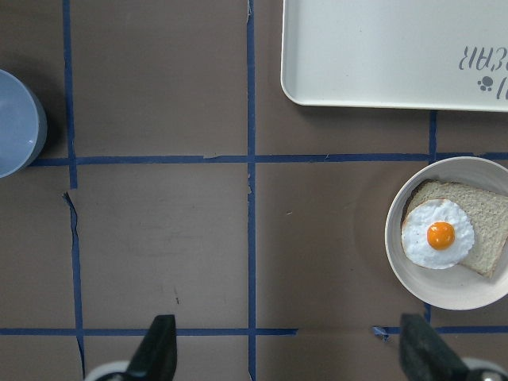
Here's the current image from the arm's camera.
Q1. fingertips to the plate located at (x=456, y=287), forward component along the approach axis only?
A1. 33 centimetres.

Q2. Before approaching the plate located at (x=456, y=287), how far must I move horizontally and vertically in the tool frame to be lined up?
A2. 26 centimetres to the right, 11 centimetres down.

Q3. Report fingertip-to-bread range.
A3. 43 centimetres.

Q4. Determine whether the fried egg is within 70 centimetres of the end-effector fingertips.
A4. Yes.

